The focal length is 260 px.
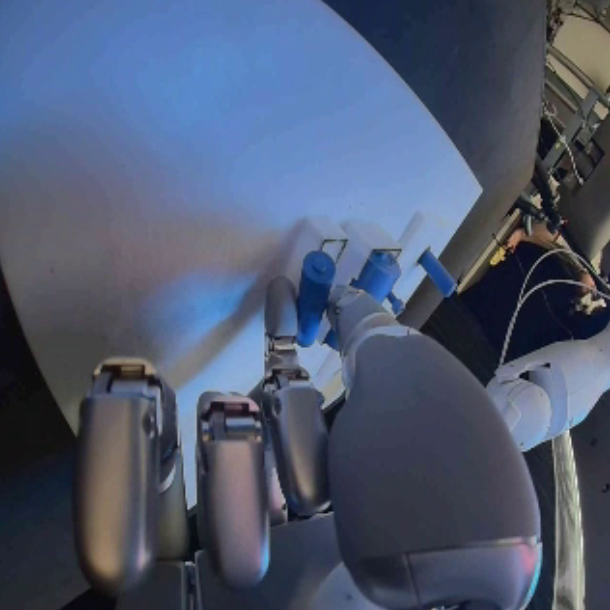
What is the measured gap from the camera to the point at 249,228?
0.102 m

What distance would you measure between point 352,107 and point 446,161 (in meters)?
0.116

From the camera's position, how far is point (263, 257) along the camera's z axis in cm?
11.7

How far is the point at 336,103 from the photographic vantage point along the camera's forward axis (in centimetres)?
8.9

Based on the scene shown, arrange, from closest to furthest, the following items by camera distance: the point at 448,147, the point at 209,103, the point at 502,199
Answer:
the point at 209,103 < the point at 448,147 < the point at 502,199

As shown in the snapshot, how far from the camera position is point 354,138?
10.5 centimetres

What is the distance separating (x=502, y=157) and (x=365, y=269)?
11.03 inches

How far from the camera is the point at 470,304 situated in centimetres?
217.6

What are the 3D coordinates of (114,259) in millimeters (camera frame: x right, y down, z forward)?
(-58, -13, 69)

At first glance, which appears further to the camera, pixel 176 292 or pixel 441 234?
pixel 441 234

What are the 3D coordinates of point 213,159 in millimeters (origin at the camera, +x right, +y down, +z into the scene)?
(-28, -37, 75)

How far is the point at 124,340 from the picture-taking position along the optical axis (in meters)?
0.087

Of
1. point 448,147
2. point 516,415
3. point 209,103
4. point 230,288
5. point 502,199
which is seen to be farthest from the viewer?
point 502,199

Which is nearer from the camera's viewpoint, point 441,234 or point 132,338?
point 132,338

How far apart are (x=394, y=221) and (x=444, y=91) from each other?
7.8 cm

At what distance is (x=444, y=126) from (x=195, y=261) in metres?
0.158

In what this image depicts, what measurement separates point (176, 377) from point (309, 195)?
0.095 metres

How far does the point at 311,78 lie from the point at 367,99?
0.031m

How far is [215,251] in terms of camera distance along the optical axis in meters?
0.097

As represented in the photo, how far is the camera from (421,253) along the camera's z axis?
238mm

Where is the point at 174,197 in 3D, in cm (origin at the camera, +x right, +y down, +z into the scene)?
(-4.0, -2.7, 7.3)

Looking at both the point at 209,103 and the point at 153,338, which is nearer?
the point at 209,103

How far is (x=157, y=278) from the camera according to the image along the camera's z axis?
8.5 centimetres
